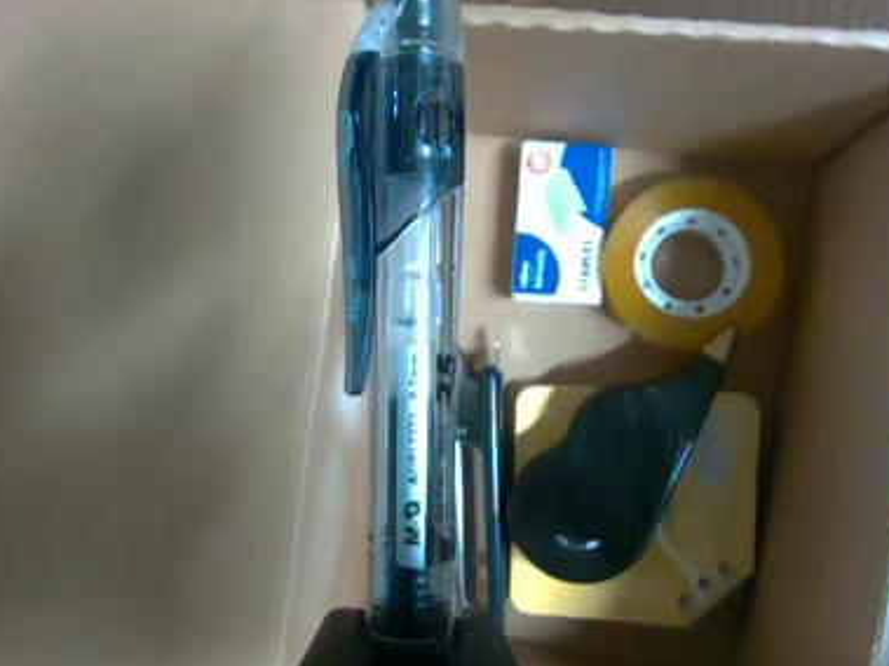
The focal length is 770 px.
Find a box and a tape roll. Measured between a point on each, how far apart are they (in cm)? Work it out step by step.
Box: at (564, 170), depth ≈ 25.3 cm
Tape roll: at (697, 207), depth ≈ 24.6 cm
Offset in the image plane ≈ 4.4 cm
Depth offset = 25.3 − 24.6 = 0.7 cm
Distance = √(offset in the image plane² + depth offset²) = √(4.4² + 0.7²) = 4.5 cm
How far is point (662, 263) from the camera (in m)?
0.254
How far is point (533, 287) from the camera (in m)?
0.257
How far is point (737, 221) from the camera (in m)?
0.245
